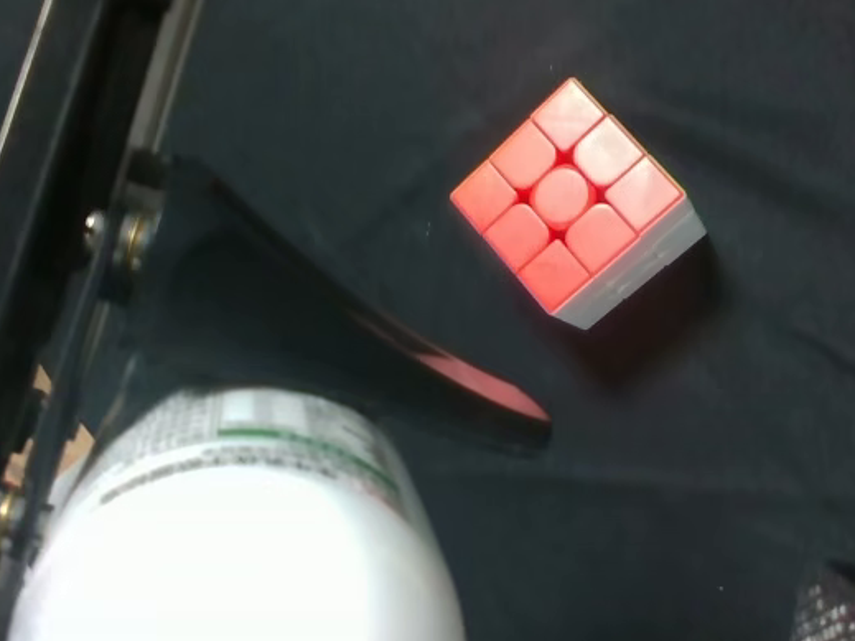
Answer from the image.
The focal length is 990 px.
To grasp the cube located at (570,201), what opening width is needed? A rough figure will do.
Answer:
0.06 m
